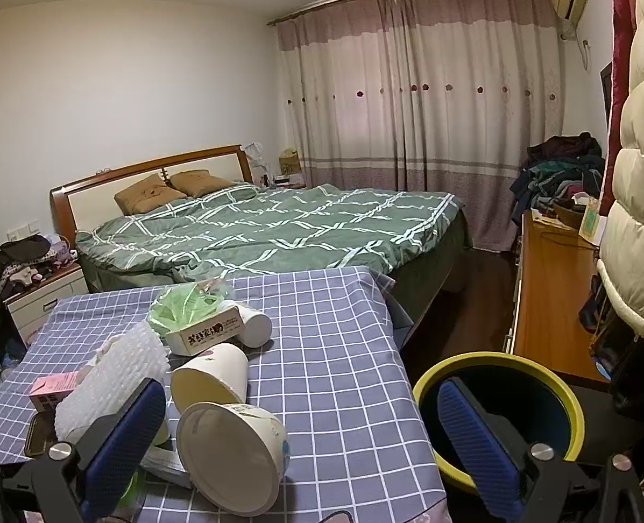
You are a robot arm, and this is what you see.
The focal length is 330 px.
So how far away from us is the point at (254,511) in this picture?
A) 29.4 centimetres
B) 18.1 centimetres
B) 18.1 centimetres
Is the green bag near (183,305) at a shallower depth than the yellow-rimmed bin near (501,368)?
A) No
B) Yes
A) No
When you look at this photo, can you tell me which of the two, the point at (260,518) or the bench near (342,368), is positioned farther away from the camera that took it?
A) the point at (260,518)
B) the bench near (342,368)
B) the bench near (342,368)
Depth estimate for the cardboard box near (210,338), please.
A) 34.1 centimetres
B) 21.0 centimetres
A) 34.1 centimetres
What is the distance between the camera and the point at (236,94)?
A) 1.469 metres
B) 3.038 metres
B) 3.038 metres
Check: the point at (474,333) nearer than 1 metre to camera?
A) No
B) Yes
A) No
